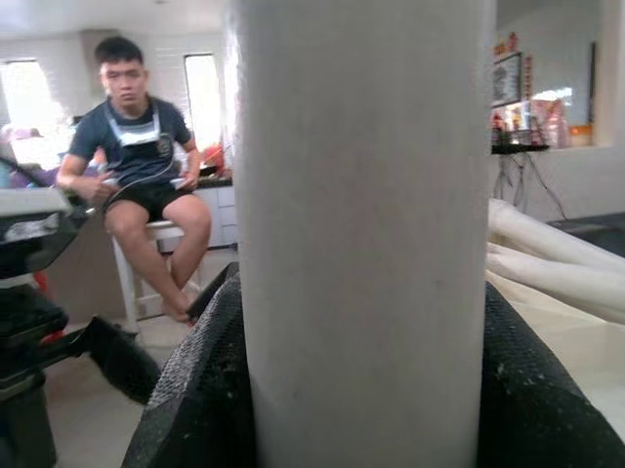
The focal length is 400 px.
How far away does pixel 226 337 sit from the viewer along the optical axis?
6.4cm

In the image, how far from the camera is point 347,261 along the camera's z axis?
5.3cm

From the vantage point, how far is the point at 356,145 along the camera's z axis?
0.171 ft

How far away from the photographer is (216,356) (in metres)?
0.061

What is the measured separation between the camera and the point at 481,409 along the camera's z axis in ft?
0.201

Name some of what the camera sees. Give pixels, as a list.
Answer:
- person [137,175]

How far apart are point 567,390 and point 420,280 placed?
0.027 meters

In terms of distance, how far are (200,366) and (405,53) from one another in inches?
2.10

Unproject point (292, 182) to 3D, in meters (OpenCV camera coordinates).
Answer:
(-0.003, -0.006, 0.054)

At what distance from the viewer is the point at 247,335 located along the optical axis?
0.061 m

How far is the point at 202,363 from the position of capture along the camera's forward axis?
6.0 centimetres

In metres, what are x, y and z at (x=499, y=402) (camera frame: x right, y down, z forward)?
(0.028, 0.026, 0.058)

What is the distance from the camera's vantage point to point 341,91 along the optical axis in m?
0.052
